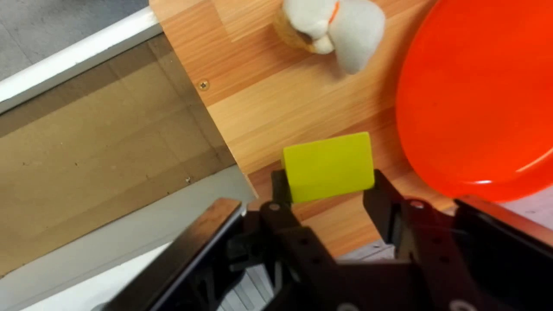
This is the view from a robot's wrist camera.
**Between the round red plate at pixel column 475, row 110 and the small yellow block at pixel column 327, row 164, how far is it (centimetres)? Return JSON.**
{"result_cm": 14.8}

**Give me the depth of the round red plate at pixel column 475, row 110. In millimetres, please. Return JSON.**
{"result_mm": 230}

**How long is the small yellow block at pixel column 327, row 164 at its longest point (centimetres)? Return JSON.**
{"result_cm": 4.3}

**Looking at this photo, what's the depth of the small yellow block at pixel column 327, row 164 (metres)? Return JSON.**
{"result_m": 0.152}

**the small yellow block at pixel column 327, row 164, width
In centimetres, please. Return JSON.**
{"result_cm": 2.7}

